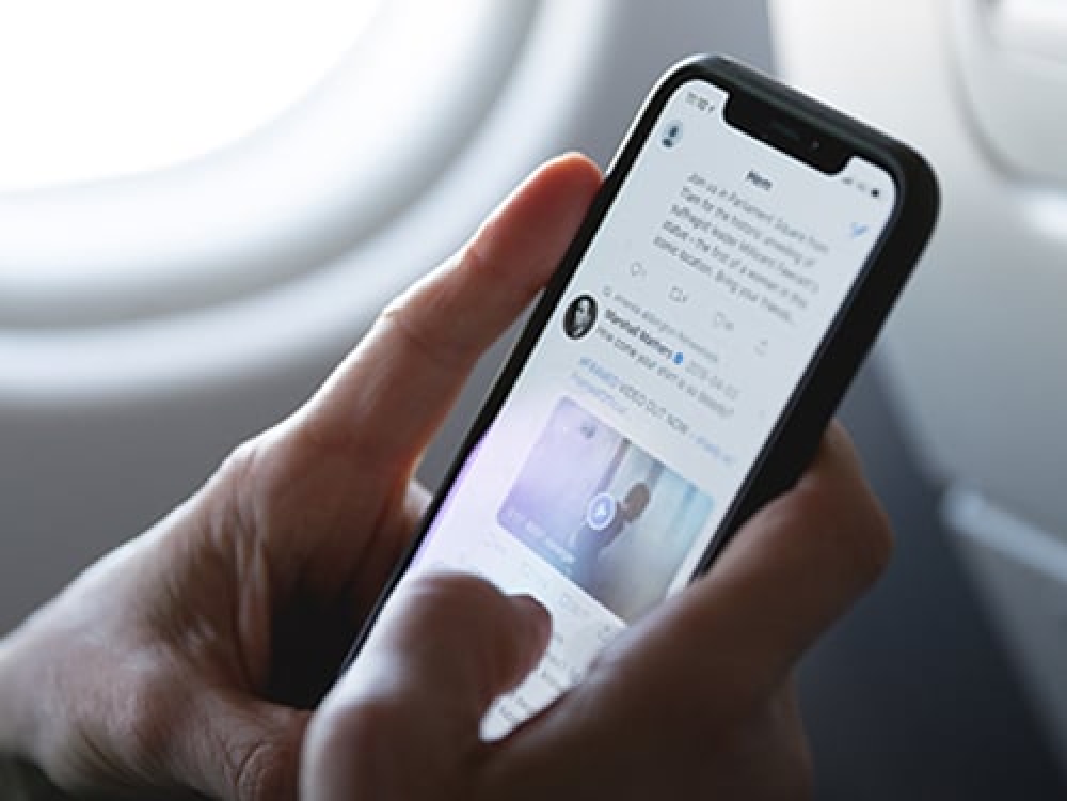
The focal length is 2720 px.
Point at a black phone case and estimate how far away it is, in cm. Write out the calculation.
Pixel: (841, 330)
Opposite edges: (346, 663), (880, 133)
Apparent size = √((880 - 346)² + (663 - 133)²) = 752 px
Real size ≈ 12.5 cm
Distance from the camera = focal length · real size / apparent size = 2720 · 12.5 / 752 = 45.2 cm
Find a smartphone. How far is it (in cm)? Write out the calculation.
Pixel: (677, 357)
Opposite edges: (485, 735), (837, 114)
Apparent size = √((837 - 485)² + (735 - 114)²) = 714 px
Real size ≈ 12.4 cm
Distance from the camera = focal length · real size / apparent size = 2720 · 12.4 / 714 = 47.2 cm
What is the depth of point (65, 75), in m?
0.659
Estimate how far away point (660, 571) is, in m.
0.468
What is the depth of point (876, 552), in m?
0.442
